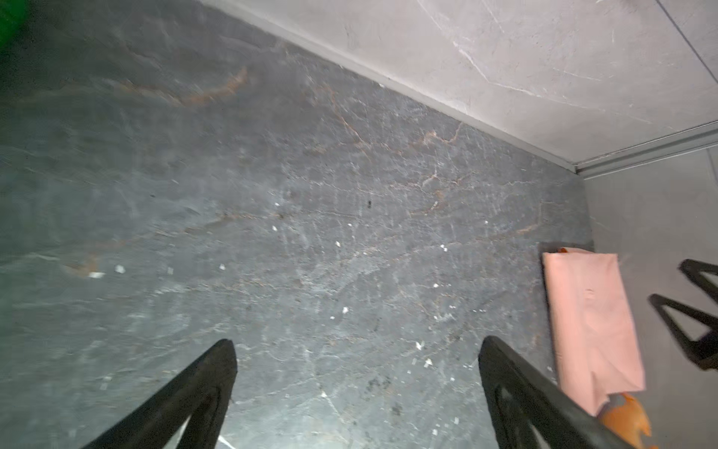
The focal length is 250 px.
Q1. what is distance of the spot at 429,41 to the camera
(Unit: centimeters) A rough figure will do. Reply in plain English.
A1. Estimated at 34 centimetres.

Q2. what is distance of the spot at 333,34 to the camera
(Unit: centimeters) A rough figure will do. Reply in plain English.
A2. Estimated at 34 centimetres.

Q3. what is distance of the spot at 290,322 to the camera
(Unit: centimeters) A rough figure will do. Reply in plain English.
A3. Estimated at 25 centimetres.

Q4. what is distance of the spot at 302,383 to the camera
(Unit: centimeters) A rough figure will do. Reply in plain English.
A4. Estimated at 25 centimetres.

